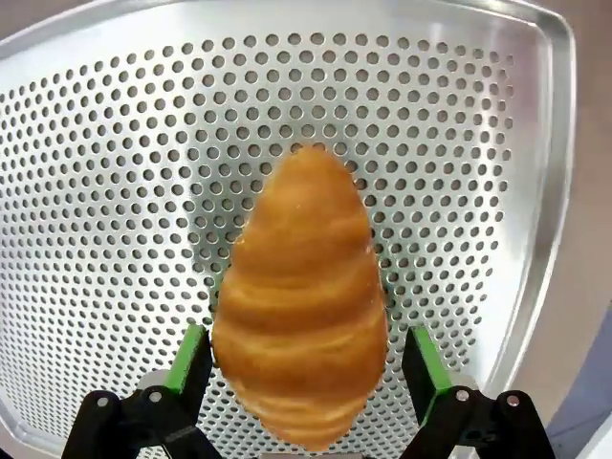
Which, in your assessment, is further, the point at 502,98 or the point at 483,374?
the point at 483,374

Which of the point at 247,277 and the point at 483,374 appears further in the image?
the point at 483,374

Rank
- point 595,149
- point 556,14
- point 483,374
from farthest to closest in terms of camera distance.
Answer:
point 483,374
point 595,149
point 556,14

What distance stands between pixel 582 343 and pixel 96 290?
0.984ft

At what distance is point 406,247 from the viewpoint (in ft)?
0.473

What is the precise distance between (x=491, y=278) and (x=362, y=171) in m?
0.084

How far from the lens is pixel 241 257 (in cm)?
11.9

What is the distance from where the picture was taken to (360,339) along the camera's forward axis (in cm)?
11.2

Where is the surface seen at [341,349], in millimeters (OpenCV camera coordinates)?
(11, 37, 110)

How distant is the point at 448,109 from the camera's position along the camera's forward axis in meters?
0.123

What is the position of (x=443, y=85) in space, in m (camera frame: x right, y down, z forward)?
(0.054, -0.060, 0.121)

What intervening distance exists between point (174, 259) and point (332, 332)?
78 millimetres

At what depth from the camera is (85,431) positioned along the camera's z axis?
0.220 ft

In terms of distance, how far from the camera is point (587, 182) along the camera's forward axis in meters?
0.135

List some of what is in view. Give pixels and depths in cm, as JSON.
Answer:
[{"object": "croissant", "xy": [300, 324], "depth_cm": 10.9}]

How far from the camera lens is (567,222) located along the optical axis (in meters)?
0.142

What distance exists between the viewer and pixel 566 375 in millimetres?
186

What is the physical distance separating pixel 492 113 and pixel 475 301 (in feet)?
0.294
